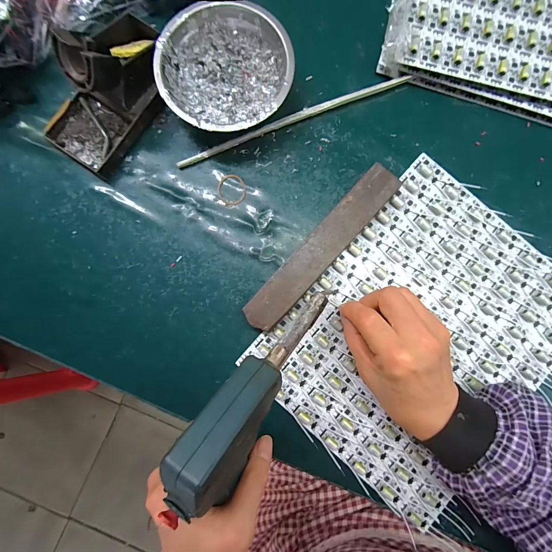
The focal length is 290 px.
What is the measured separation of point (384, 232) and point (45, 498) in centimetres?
140.6

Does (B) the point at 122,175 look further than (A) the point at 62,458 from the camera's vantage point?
No

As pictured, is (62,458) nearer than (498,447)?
No

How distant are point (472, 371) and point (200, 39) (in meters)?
0.427

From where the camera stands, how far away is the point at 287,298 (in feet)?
0.895

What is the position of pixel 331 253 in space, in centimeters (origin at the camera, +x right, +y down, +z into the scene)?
(5.6, -2.1, 27.5)

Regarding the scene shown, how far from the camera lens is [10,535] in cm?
106.2

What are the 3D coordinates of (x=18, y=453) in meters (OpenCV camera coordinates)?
(-0.863, 0.606, 0.998)

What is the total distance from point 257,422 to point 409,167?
0.284 m

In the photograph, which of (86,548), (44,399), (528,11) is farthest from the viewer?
(86,548)

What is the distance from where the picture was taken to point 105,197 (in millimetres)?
309

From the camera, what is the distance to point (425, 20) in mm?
294

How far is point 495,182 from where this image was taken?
29.4 cm

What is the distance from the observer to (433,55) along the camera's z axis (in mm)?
288

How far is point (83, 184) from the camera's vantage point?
315mm

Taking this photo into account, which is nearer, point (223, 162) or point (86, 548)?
point (223, 162)

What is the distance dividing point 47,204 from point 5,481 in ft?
4.118

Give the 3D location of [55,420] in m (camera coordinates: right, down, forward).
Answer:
(-0.727, 0.488, 0.983)

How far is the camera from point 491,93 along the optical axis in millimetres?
294

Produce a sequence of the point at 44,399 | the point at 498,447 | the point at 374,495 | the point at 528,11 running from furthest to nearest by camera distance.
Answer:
the point at 44,399 > the point at 528,11 > the point at 374,495 > the point at 498,447

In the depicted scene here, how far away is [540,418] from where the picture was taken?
211 millimetres

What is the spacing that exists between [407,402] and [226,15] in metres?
0.386

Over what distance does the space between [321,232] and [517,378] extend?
243 mm
